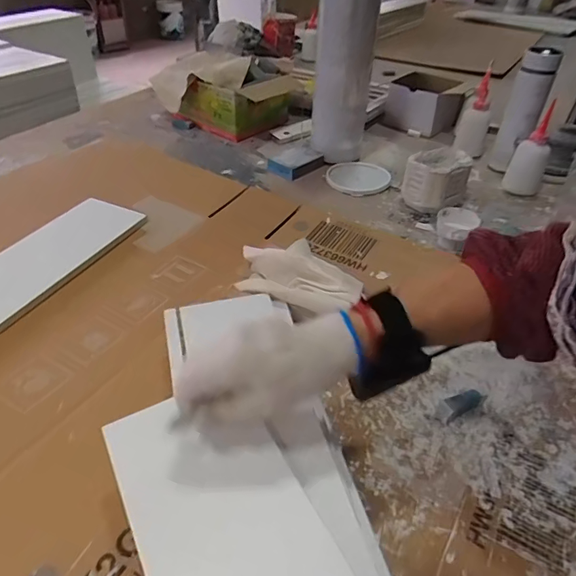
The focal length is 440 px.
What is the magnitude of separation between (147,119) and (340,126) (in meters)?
0.47

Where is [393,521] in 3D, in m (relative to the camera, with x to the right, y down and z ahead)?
(0.092, 0.204, 0.389)

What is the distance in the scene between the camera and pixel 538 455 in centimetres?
43.5

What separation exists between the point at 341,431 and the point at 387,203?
484mm

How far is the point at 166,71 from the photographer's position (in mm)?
990

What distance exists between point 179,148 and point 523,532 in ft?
3.14

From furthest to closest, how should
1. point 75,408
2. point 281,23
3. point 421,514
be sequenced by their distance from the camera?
point 281,23
point 75,408
point 421,514

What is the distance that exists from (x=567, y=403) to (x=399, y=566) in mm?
261

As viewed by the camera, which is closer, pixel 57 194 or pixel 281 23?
pixel 57 194

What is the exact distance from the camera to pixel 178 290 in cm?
61.7

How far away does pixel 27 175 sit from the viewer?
827 mm

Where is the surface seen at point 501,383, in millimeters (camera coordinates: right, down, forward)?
(239, 107, 496)

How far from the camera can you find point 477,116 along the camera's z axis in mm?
920

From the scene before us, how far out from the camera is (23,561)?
360 millimetres

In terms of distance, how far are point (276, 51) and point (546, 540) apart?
1549 millimetres

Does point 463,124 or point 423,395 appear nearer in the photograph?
point 423,395

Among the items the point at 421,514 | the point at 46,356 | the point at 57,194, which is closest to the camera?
the point at 421,514

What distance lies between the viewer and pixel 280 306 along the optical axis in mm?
521

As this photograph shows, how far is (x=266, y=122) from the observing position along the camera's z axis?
104.1cm

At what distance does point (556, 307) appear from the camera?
0.976 ft

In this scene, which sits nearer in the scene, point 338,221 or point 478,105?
point 338,221

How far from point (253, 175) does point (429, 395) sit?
58.4 centimetres

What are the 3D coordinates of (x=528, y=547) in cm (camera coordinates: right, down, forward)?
(20.3, 21.9, 37.5)
